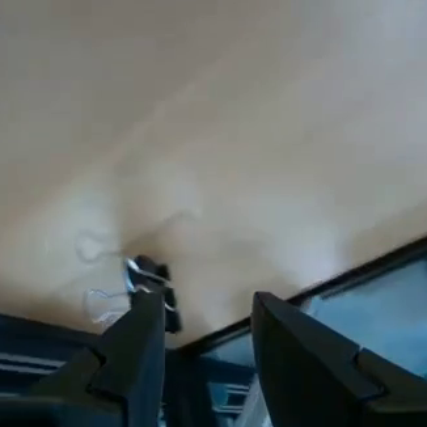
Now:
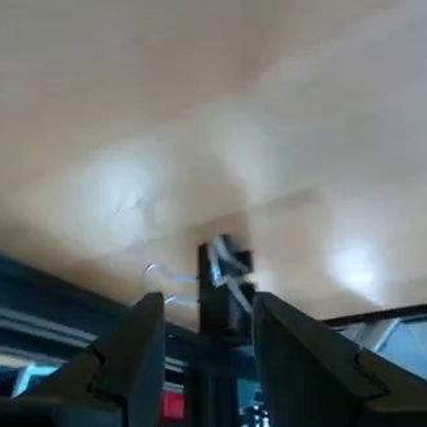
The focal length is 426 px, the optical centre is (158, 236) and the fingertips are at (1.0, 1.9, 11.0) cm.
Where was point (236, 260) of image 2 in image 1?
[154, 274]
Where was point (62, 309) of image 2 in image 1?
[29, 343]
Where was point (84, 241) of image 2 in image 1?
[37, 283]
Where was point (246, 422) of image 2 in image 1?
[222, 418]
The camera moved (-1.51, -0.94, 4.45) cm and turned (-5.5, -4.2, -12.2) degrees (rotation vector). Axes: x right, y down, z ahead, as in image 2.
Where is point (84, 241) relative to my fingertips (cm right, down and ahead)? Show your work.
Match in image 1: (37, 283)
Lens distortion: small
With the camera's turn undone = (37, 283) rotated by (5.5, 4.2, 12.2) degrees = (68, 219)
Parallax in y = 219 - 241 = -22 px
Pixels from centre = 219 - 236 = -17 px
Depth = (focal length * move down - pixels from centre * move ahead) / parallax = (426 * (-0.94) - (-17) * 4.45) / (-22) = (-400.44 - (-75.65)) / (-22) = -324.79 / (-22) = 14.8 cm
Right of the camera = (x - centre x) * depth / focal length = (84 - 158) * 14.8 / 426 = -2.6 cm
Down from the camera = (y - centre y) * depth / focal length = (241 - 236) * 14.8 / 426 = 0.2 cm
From the fingertips = (right, down, depth) - fingertips = (-2.6, 0.2, 14.8) - (1.0, 1.9, 11.0) = (-3.6, -1.7, 3.8) cm
Between the fingers? no
